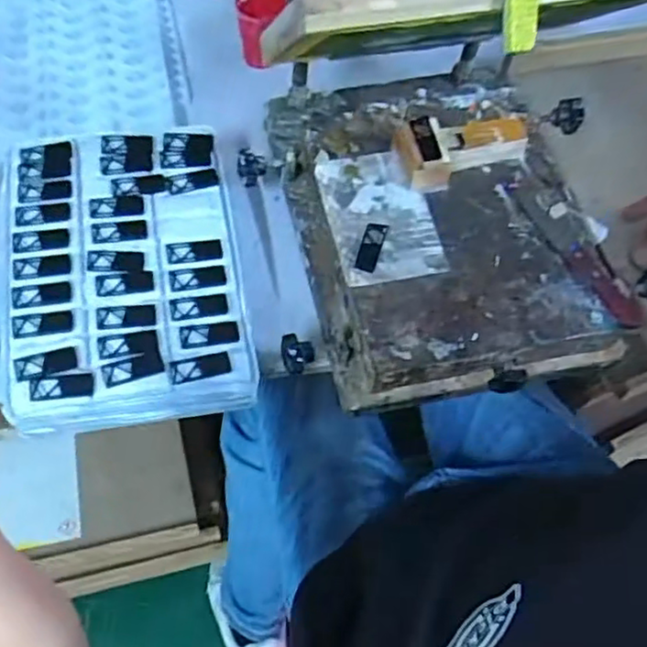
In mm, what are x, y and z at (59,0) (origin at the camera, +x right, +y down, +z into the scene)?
(-352, -427, 870)

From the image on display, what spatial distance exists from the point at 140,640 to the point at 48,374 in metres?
0.740

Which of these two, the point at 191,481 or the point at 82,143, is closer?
the point at 82,143

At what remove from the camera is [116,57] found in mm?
837

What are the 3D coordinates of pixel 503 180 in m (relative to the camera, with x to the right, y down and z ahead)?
(0.180, -0.142, 0.688)

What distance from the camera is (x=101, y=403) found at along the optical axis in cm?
55.1

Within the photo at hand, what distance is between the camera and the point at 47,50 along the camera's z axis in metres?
0.823

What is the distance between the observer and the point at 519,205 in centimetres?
67.4

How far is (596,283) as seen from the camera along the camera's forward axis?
2.081ft

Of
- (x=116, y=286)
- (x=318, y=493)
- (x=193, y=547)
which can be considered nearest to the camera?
(x=116, y=286)

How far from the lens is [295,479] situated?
0.677m

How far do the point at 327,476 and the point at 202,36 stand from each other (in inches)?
24.10

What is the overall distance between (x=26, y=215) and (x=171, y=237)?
0.145 m

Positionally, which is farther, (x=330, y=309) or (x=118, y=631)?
(x=118, y=631)

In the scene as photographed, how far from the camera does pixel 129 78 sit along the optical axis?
826mm

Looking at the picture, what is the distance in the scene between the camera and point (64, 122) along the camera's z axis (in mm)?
777

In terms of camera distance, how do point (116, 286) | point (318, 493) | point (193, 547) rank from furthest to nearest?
point (193, 547)
point (318, 493)
point (116, 286)

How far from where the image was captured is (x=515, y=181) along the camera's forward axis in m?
0.691

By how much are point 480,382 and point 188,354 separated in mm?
275

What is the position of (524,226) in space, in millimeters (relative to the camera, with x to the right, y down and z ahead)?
(192, -92, 658)

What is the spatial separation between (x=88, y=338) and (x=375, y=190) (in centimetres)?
31.6

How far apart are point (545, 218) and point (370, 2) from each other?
0.307 meters

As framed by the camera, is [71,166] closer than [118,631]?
Yes
